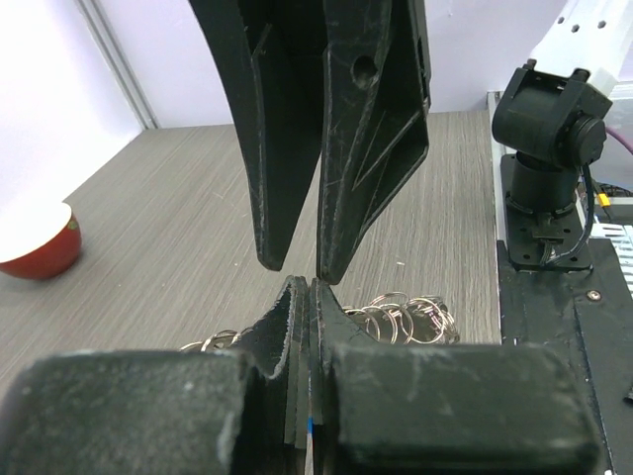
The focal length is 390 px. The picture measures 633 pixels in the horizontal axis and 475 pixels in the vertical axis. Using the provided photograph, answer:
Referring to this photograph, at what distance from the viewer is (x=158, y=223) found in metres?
0.57

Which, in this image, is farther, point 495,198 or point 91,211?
point 91,211

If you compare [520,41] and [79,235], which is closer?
[79,235]

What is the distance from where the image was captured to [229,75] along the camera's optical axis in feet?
0.49

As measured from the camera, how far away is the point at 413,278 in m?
0.40

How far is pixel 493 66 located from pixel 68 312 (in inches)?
27.72

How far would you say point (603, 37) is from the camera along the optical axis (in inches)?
12.00

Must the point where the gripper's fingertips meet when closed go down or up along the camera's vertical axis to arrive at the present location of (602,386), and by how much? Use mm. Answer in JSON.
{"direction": "down", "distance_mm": 90}

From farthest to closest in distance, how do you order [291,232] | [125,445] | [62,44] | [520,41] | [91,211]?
[62,44] > [91,211] > [520,41] > [291,232] > [125,445]

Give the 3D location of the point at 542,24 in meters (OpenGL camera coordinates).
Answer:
(0.330, 0.316, -0.564)

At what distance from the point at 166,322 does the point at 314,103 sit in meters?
0.33

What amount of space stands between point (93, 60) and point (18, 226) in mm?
405

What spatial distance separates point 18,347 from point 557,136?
0.59 metres

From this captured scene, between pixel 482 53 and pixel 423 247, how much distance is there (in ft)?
1.25

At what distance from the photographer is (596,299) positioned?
13.15 inches

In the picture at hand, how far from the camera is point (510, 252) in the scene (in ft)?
1.27

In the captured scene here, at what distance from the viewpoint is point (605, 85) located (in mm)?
318

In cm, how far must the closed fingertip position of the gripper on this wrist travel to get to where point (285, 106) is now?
7.5

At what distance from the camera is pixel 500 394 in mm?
32

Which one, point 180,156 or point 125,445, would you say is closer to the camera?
point 125,445

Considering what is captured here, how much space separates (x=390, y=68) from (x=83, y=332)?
17.38 inches

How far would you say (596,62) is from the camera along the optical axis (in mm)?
307

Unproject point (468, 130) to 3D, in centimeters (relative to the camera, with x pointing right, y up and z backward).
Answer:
(22.9, 16.6, -58.8)

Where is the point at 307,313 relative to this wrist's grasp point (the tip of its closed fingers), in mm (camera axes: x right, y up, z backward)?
(1, -2, 43)

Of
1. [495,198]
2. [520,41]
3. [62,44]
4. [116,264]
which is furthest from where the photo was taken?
[62,44]

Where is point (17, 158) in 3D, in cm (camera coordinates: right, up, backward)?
(-49.8, 13.4, -63.7)

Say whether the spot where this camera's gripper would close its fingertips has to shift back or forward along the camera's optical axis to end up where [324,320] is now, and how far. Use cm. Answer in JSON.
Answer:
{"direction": "back", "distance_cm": 5.0}
